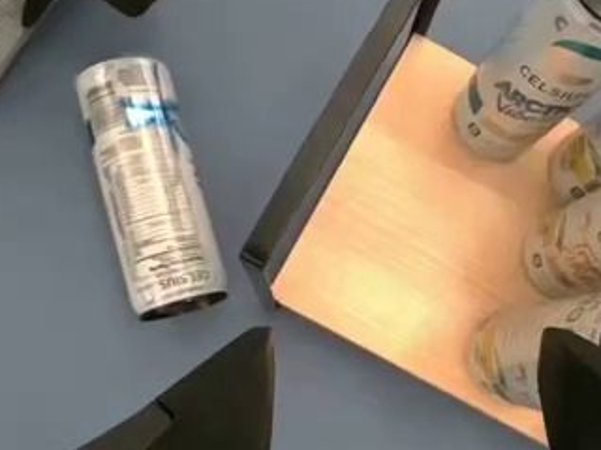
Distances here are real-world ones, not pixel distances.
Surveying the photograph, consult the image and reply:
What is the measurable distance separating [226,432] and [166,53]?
1.317 ft

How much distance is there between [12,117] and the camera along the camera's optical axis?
42.2 cm

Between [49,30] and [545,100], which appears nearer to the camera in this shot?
[545,100]

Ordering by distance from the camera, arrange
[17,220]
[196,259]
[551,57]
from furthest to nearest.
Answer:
1. [17,220]
2. [196,259]
3. [551,57]

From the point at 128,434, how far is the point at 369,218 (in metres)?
0.31

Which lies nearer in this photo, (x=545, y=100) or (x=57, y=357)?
(x=545, y=100)

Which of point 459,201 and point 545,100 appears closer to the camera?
point 545,100

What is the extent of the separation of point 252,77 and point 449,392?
249 mm

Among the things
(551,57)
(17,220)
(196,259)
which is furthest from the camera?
(17,220)

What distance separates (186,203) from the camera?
355 millimetres

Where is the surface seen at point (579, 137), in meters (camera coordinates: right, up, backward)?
(0.165, 0.051, -0.347)

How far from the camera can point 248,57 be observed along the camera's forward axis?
43.6 cm

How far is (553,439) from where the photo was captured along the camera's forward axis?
92 millimetres

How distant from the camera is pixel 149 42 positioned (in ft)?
1.43

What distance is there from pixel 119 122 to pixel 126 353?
0.459 feet

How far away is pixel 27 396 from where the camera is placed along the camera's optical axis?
1.230 ft

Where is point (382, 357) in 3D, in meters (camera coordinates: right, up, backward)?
(0.048, -0.077, -0.348)

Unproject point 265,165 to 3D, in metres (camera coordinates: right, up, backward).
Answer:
(-0.022, 0.039, -0.417)

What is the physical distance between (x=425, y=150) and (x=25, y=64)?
0.903 feet

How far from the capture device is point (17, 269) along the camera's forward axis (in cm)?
39.7

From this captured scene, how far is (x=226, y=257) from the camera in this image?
400 millimetres

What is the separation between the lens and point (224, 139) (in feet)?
1.38
